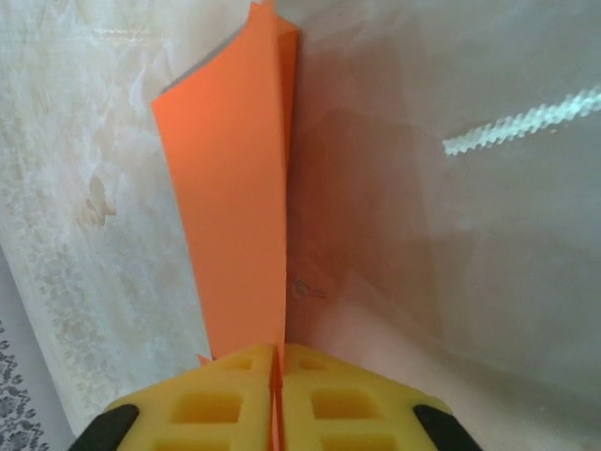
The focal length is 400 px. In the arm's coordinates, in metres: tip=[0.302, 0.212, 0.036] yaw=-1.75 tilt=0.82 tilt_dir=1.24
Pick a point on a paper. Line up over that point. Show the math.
Paper: pixel (234, 196)
Going straight down, the gripper lands at: (346, 317)
Error right in the picture ≈ -0.042 m
Error up in the picture ≈ 0.027 m
Picture right, in the arm's axes = (cos(yaw), sin(yaw)) = (cos(-1.75), sin(-1.75)) = (-0.178, -0.984)
Picture up, in the arm's axes = (-sin(yaw), cos(yaw)) = (0.984, -0.178)
Move = error right * picture right + error up * picture up = -0.042 * (-0.178, -0.984) + 0.027 * (0.984, -0.178) = (0.034, 0.037) m
New position = tip + move = (0.302, 0.212) + (0.034, 0.037) = (0.336, 0.249) m
Distance to move = sqrt(0.034^2 + 0.037^2) = 0.050 m
Lined up before moving (within 0.02 m)? 0.050 >= 0.02, so no
